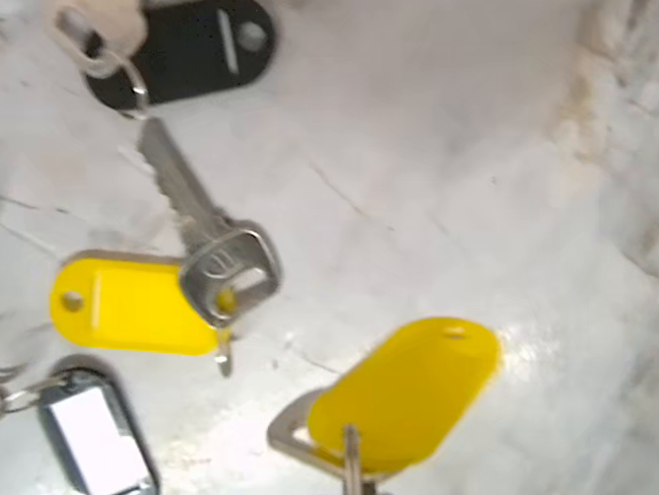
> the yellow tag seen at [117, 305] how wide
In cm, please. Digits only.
2.3
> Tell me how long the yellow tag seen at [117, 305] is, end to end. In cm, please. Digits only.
3.8
